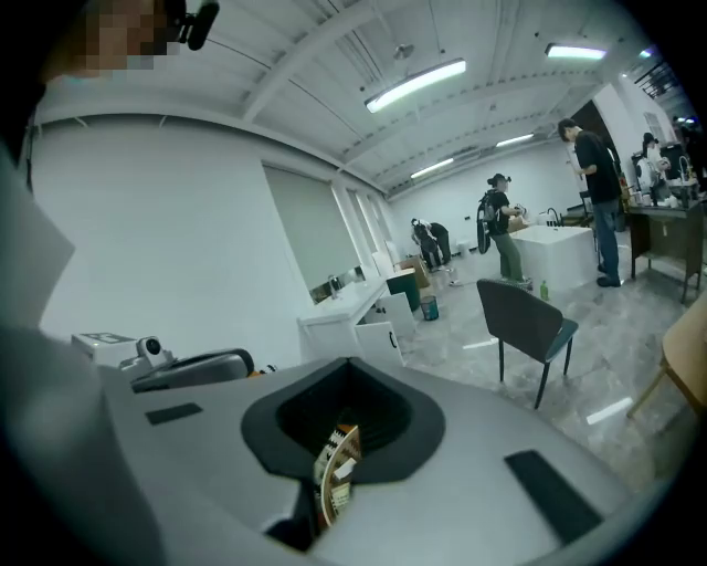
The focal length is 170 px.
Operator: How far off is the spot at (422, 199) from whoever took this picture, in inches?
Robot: 175.0 in
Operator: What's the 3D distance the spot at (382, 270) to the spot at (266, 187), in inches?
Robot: 100.0 in
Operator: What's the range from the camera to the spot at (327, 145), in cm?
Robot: 220.4 cm
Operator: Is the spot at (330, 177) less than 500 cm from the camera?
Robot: yes
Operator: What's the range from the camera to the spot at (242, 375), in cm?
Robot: 10.8 cm
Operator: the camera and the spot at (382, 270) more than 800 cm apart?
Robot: no
